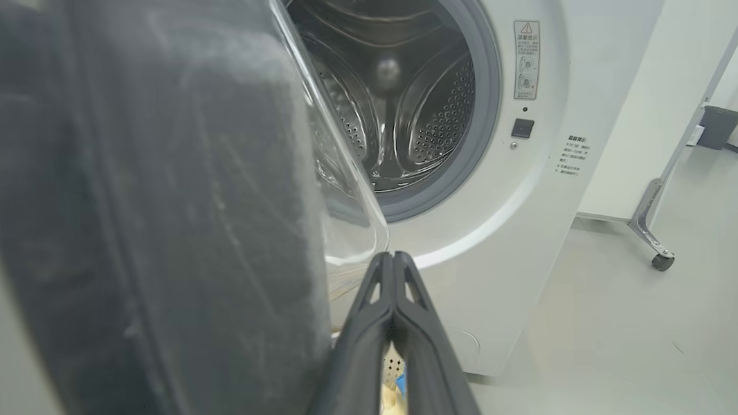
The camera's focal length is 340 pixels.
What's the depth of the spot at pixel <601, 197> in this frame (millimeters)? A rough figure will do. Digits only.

1044

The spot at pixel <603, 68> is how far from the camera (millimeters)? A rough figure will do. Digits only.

327

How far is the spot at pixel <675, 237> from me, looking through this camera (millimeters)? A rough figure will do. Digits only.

1135

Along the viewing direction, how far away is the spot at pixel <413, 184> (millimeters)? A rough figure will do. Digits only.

461

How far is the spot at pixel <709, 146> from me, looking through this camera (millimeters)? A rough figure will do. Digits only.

2541

